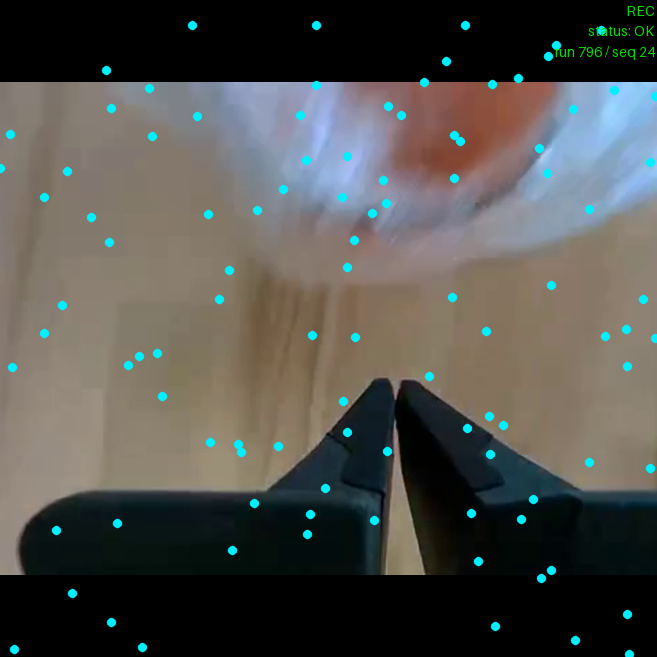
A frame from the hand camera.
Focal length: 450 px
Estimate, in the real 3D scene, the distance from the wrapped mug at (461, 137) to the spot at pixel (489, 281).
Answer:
6.6cm
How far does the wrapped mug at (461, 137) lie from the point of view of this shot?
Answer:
19.6cm
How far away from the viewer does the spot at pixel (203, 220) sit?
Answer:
18.6cm
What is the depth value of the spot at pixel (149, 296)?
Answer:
18.6cm
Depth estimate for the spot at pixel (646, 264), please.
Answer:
21.2cm
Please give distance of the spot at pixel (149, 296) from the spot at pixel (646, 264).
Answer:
23.6cm
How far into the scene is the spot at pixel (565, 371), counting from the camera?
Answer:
21.0cm
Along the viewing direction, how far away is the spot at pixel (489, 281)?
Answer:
20.2cm
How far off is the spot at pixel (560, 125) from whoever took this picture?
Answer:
20.1cm
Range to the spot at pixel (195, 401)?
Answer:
19.1cm
